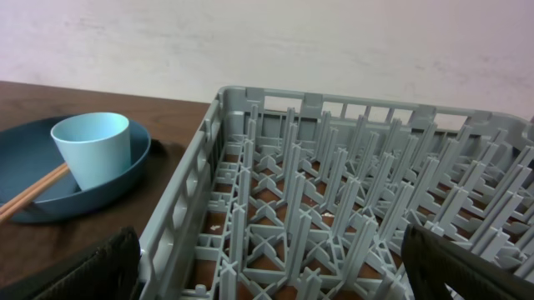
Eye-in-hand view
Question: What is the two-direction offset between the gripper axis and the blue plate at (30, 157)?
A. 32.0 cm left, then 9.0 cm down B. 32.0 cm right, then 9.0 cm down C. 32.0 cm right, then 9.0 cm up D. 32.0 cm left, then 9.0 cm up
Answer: A.

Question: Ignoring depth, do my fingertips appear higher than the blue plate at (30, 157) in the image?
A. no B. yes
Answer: A.

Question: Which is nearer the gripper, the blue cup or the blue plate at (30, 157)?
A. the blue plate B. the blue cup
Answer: B.

